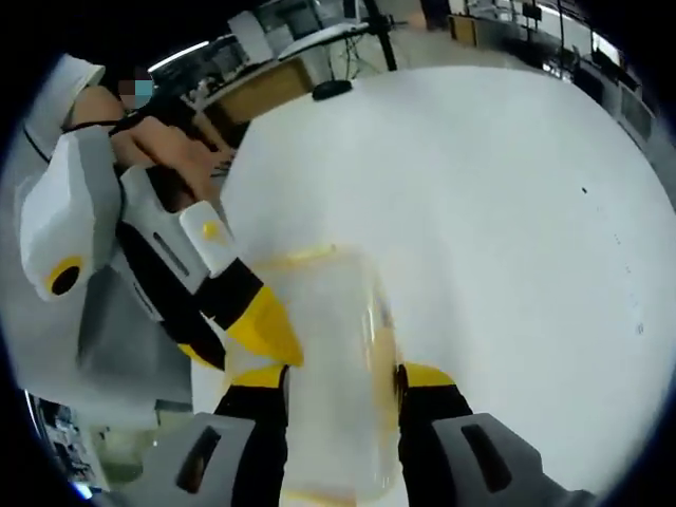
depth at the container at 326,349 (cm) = 19.6
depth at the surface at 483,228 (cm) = 19.4
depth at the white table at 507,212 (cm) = 19.1
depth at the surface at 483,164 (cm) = 22.5
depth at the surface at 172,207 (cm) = 8.2
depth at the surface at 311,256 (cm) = 24.4
